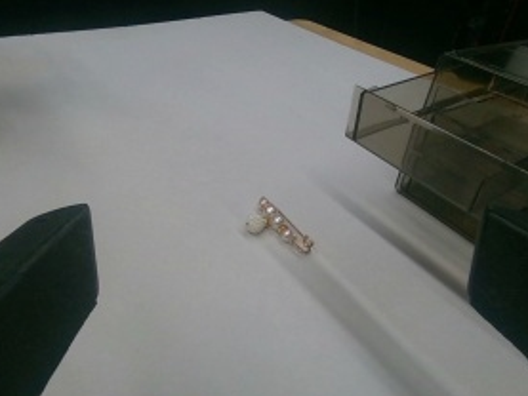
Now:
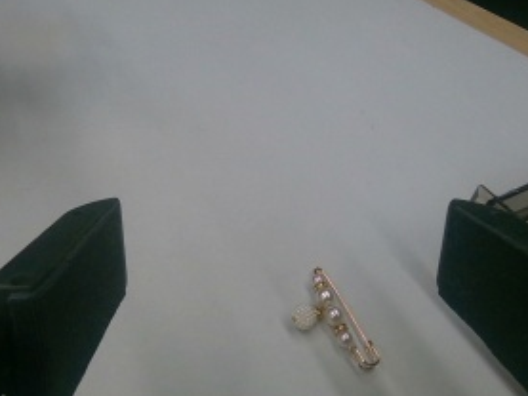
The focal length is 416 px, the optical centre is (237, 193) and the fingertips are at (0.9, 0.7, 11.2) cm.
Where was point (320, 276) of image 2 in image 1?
[265, 200]
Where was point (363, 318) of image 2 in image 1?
[299, 223]
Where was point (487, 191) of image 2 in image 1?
[359, 87]
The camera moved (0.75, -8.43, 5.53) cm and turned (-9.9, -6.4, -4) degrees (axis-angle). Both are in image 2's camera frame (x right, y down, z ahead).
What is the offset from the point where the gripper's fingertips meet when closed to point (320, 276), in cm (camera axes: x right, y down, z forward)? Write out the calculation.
Match in image 1: (265, 200)
Lens distortion: small
Without the rotation = (265, 200) rotated by (9.9, 6.4, 4) degrees = (315, 131)
Shift in y = 131 - 276 = -145 px
Pixels from centre = 131 - 193 = -62 px
Depth = (focal length * move down - pixels from centre * move ahead) / shift = (416 * (-8.43) - (-62) * 5.53) / (-145) = (-3506.88 - (-342.86)) / (-145) = -3164.02 / (-145) = 21.8 cm
Right of the camera = (x - centre x) * depth / focal length = (320 - 237) * 21.8 / 416 = 4.3 cm
Down from the camera = (y - centre y) * depth / focal length = (276 - 193) * 21.8 / 416 = 4.3 cm
Offset = (right, down, depth) - fingertips = (4.3, 4.3, 21.8) - (0.9, 0.7, 11.2) = (3.4, 3.6, 10.6) cm
Between the fingers? no
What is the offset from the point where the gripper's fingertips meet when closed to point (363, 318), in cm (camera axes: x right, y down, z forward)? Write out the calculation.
Match in image 1: (299, 223)
Lens distortion: small
Without the rotation = (299, 223) rotated by (9.9, 6.4, 4) degrees = (348, 157)
Shift in y = 157 - 318 = -161 px
Pixels from centre = 157 - 193 = -36 px
Depth = (focal length * move down - pixels from centre * move ahead) / shift = (416 * (-8.43) - (-36) * 5.53) / (-161) = (-3506.88 - (-199.08)) / (-161) = -3307.8 / (-161) = 20.5 cm
Right of the camera = (x - centre x) * depth / focal length = (363 - 237) * 20.5 / 416 = 6.2 cm
Down from the camera = (y - centre y) * depth / focal length = (318 - 193) * 20.5 / 416 = 6.2 cm
Offset = (right, down, depth) - fingertips = (6.2, 6.2, 20.5) - (0.9, 0.7, 11.2) = (5.3, 5.5, 9.3) cm
Between the fingers? no
